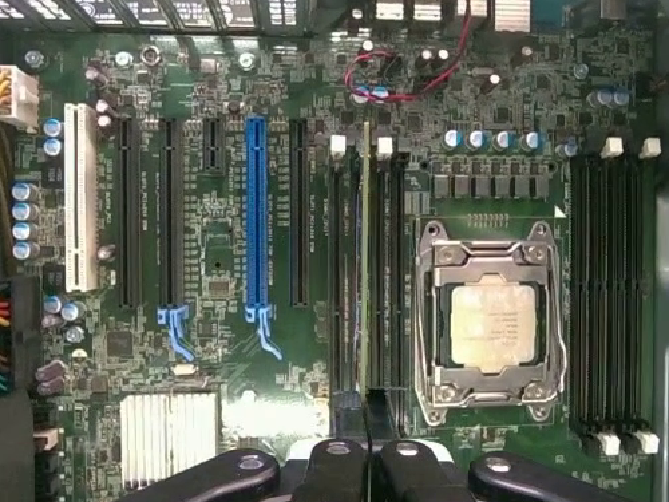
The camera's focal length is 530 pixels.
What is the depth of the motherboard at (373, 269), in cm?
26.8
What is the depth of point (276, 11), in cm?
23.2
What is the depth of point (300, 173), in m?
0.26
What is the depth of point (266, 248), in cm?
25.7
